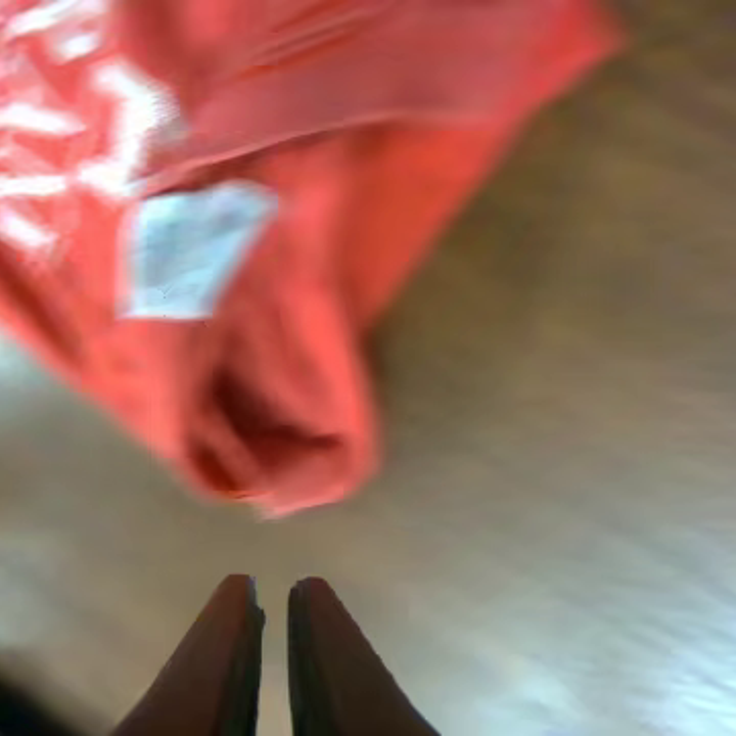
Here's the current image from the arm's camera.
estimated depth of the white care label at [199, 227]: 176 mm.
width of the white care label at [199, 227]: 32 mm.
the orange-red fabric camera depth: 152 mm.
